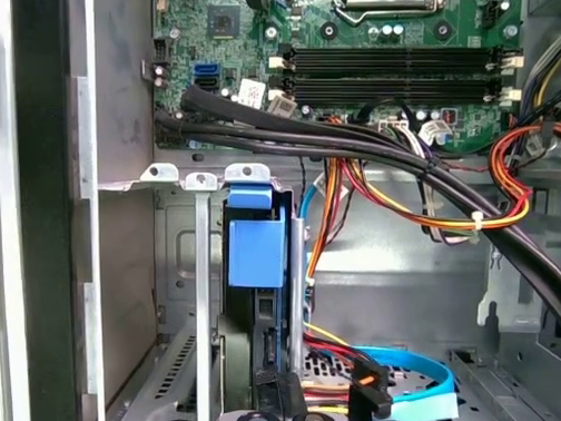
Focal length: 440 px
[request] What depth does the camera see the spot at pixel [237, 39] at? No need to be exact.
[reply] 30 cm.
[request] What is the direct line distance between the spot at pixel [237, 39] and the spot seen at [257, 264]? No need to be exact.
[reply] 19 cm.
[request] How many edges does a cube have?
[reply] Twelve
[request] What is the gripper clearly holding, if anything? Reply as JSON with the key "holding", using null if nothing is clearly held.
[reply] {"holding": null}
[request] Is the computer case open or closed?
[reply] Open
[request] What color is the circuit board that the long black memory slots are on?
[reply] Green
